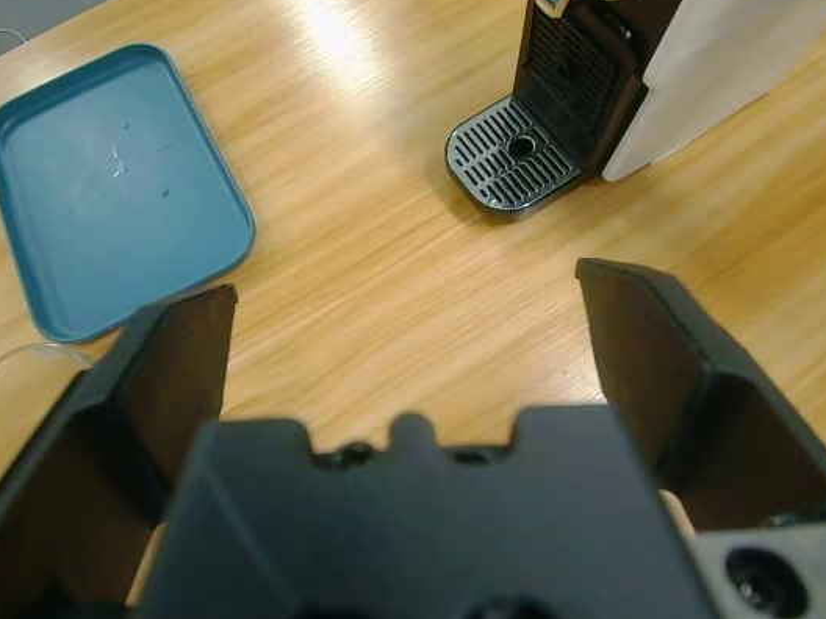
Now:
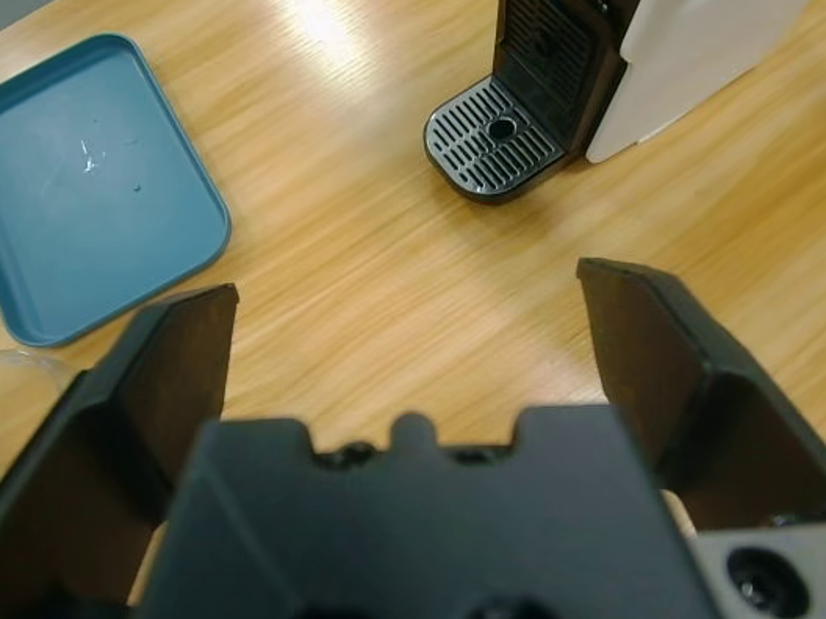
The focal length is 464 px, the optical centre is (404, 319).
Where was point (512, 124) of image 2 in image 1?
[531, 142]
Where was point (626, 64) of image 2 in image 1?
[647, 90]
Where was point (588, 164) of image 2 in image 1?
[604, 183]
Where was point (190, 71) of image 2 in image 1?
[219, 82]
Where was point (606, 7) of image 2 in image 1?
[629, 34]
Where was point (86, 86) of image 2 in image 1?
[119, 93]
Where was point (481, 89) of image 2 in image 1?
[501, 108]
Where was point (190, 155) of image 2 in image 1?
[217, 162]
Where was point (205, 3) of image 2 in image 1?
[236, 18]
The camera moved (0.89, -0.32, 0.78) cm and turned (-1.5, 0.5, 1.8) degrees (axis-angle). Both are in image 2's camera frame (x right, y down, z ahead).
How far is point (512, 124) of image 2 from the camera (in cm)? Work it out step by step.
Same point in image 1: (531, 142)
Lens distortion: small
Without the rotation = (531, 142) rotated by (1.5, -0.5, -1.8) degrees = (522, 124)
Parallax in x = 522 - 512 = 10 px
Pixels from centre = 522 - 404 = 118 px
Depth = (focal length * move right - pixels from centre * move ahead) / parallax = (464 * 0.89 - 118 * 0.78) / 10 = (412.96 - 92.04) / 10 = 320.92 / 10 = 32.1 cm
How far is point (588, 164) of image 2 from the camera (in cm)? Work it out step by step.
Same point in image 1: (604, 183)
Lens distortion: small
Without the rotation = (604, 183) rotated by (1.5, -0.5, -1.8) degrees = (596, 164)
Parallax in x = 596 - 588 = 8 px, too small to triangulate
Estimated depth ≈ 33.6 cm
